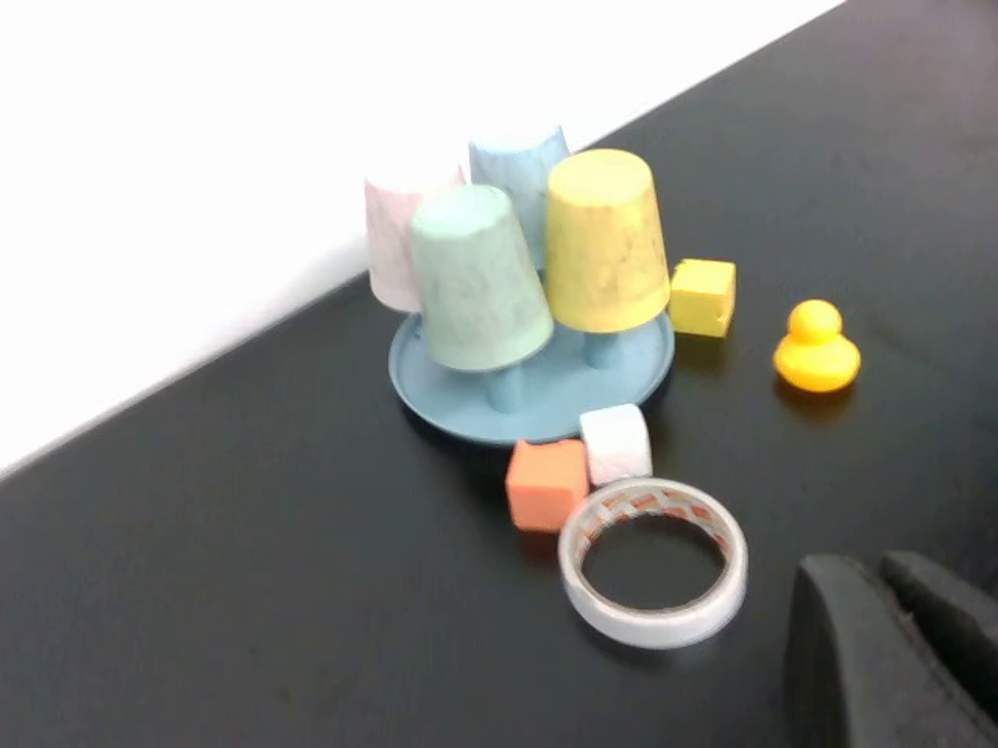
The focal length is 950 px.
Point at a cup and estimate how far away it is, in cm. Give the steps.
Pixel: (487, 315)
Opposite edges: (423, 319), (538, 280)
Span in the image = √((538 − 423)² + (319 − 280)²) = 121 px
Actual span ≈ 7.1 cm
Distance = focal length × actual span / span in the image = 950 × 7.1 / 121 = 55.7 cm
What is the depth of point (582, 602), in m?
0.475
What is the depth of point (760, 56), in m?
1.008
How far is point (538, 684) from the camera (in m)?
0.452
